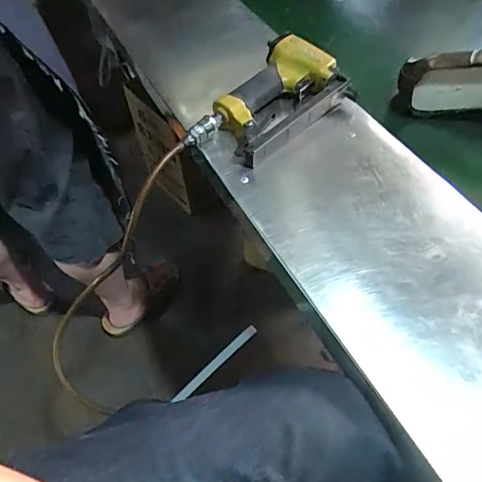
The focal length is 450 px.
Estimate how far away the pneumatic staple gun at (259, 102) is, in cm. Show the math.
Edges: (183, 141), (322, 48)
Actual size ≈ 21.4 cm
Apparent size = √((322 - 183)² + (141 - 48)²) = 167 px
Depth = focal length · actual size / apparent size = 450 · 21.4 / 167 = 57.7 cm
